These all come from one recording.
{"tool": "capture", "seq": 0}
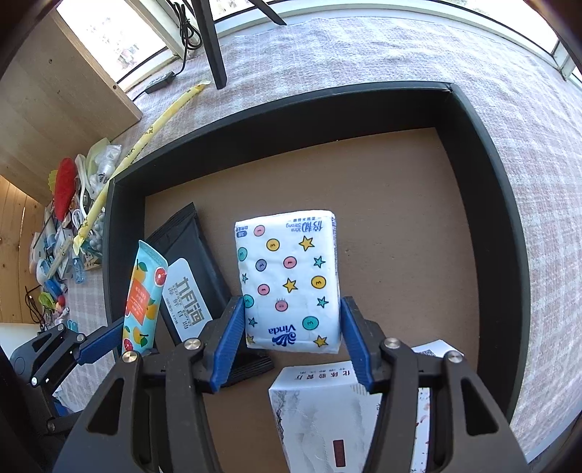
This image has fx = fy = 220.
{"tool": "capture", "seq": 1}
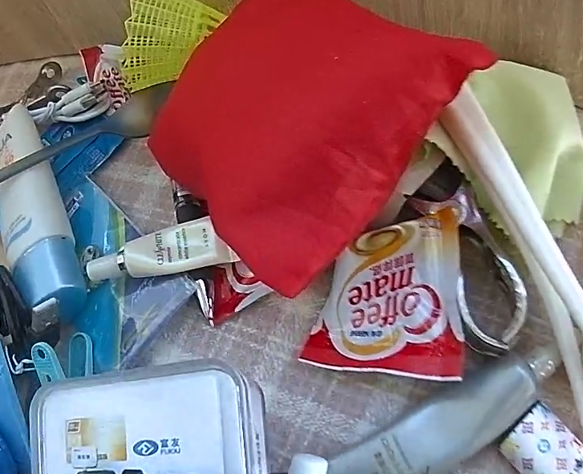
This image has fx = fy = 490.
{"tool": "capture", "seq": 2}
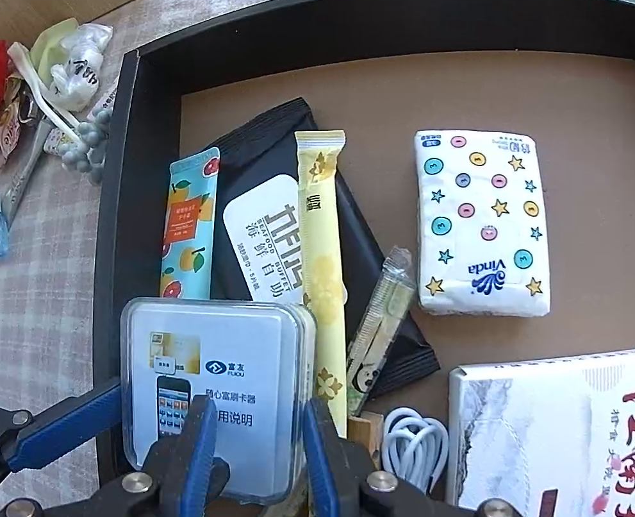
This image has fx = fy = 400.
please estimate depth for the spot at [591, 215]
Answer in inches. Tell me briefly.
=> About 6.0 in from the camera.
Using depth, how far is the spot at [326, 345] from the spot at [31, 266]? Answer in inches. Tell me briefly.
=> Just about 8.9 in.
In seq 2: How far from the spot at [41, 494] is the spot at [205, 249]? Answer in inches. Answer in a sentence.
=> That's roughly 8.7 in.
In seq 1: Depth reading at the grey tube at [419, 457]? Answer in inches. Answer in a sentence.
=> The grey tube at [419, 457] sits about 5.6 in away.
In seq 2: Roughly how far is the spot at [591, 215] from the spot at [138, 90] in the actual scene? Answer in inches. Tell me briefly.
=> Best guess: 8.9 in.
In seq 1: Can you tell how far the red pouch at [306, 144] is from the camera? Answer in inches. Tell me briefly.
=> 5.7 in or so.
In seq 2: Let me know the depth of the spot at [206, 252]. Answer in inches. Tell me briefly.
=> Estimated at 6.7 in.
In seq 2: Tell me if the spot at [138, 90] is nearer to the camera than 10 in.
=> Yes
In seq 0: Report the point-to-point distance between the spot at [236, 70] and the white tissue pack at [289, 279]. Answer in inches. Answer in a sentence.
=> I get 9.7 in.
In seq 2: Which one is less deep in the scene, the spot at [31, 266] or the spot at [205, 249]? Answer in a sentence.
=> The spot at [205, 249] is closer.
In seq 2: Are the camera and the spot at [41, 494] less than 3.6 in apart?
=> No
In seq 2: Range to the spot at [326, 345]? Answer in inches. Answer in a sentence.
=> The camera is 5.4 in from the spot at [326, 345].
